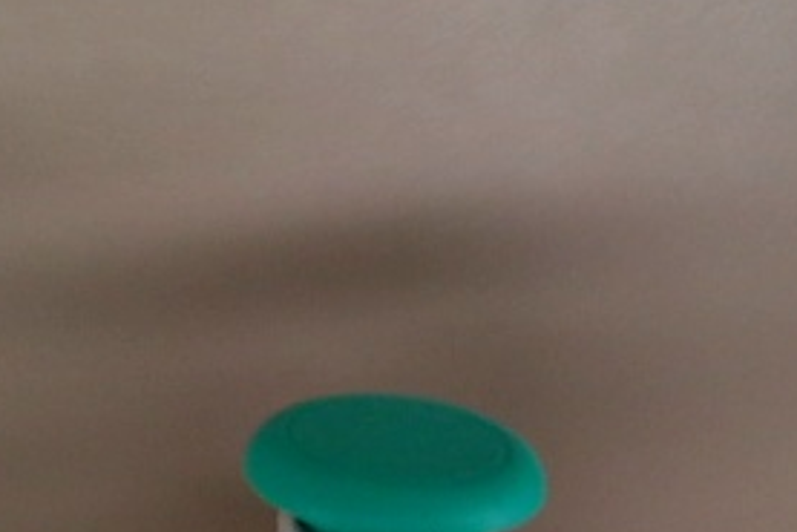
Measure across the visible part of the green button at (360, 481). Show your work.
Real span ≈ 3.9 cm
Edges: (251, 481), (545, 481)
Span in the image = 545 − 251 = 294 px
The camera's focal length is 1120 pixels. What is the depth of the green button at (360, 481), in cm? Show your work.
Depth = focal length × real span / span in the image = 1120 × 3.9 / 294 = 14.9 cm
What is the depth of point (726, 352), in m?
0.378
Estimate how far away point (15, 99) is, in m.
0.366
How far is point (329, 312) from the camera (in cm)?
38.0
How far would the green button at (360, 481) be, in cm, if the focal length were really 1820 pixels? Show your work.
Depth = focal length × real span / span in the image = 1820 × 3.9 / 294 = 24.1 cm
